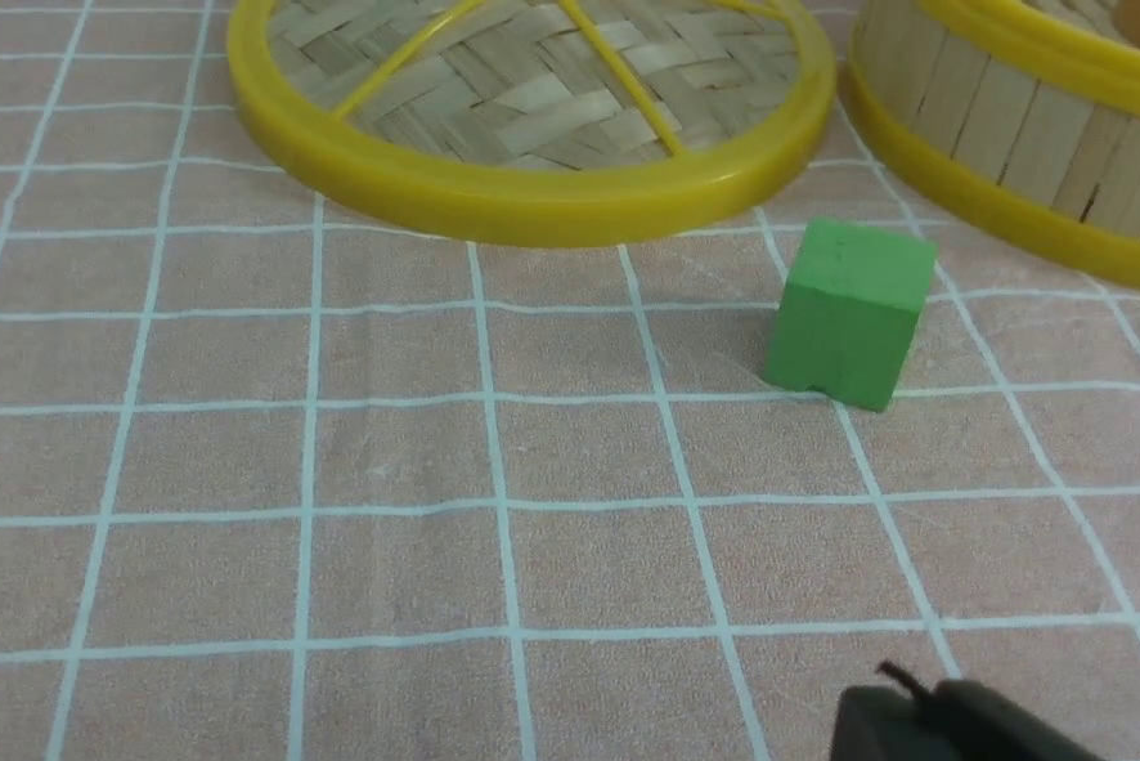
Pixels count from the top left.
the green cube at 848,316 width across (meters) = 0.03
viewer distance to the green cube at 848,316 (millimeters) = 297
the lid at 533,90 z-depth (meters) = 0.38
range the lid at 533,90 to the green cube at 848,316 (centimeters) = 14
